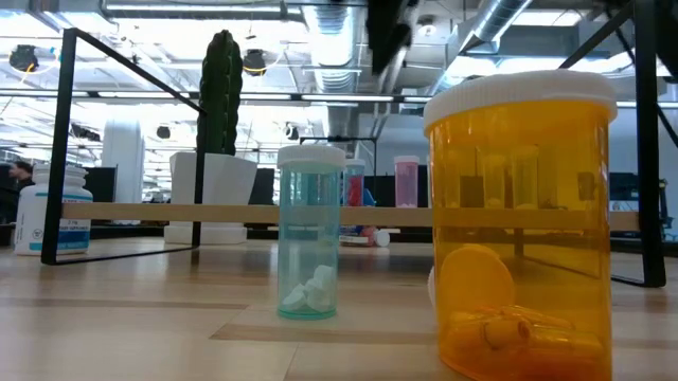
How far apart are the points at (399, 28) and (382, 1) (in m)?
0.069
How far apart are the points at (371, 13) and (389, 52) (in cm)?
6.3
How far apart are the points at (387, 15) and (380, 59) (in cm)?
6.1
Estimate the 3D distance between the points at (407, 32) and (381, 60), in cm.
5.0
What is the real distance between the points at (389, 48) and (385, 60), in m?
0.018
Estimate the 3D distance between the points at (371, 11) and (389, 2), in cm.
2.0
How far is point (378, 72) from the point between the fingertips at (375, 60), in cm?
2.3
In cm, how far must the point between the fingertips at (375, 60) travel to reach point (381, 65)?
2.5
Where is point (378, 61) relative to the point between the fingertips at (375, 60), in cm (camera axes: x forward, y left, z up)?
2.4, -0.6, 0.8
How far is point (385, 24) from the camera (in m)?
0.352
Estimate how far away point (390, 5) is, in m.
0.349
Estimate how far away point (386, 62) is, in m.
0.405
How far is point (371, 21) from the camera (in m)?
0.355
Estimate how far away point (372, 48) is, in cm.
35.7
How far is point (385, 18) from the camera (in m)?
0.351
